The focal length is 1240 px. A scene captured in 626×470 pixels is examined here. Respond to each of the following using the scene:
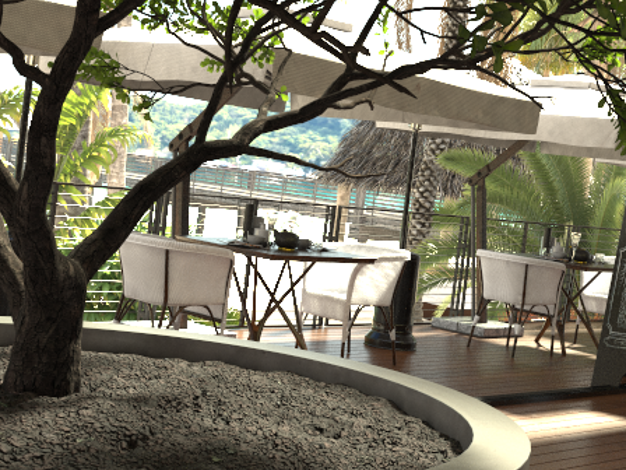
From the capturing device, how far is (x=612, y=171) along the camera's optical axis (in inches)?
672

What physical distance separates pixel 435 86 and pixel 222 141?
4703 mm

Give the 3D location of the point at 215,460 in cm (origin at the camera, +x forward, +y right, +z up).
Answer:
(198, -15, -36)

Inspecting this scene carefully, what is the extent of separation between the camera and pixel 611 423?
7.27m

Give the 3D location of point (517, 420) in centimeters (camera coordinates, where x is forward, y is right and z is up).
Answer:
(703, 116, -105)

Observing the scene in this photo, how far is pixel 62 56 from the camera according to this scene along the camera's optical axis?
1902 millimetres

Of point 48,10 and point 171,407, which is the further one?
point 48,10

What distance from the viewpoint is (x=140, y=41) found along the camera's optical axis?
702 centimetres

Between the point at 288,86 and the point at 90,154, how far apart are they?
8132mm

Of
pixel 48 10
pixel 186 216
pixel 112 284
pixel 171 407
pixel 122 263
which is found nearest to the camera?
pixel 171 407

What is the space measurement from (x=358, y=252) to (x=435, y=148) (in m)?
8.94

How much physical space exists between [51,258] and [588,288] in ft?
30.2

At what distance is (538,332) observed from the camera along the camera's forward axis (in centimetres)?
1144

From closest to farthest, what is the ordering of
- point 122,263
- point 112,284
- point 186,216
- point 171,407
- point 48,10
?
point 171,407 → point 48,10 → point 122,263 → point 186,216 → point 112,284

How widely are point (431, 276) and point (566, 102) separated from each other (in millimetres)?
7850

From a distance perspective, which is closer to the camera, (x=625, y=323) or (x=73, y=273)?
(x=73, y=273)

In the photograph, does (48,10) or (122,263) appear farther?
(122,263)

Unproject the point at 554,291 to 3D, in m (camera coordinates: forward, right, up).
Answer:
(9.81, 1.92, -0.45)

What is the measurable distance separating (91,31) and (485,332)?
892 centimetres

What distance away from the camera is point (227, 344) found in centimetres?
307

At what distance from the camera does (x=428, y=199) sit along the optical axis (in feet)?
57.6

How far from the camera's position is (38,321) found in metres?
2.25

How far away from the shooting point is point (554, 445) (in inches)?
254
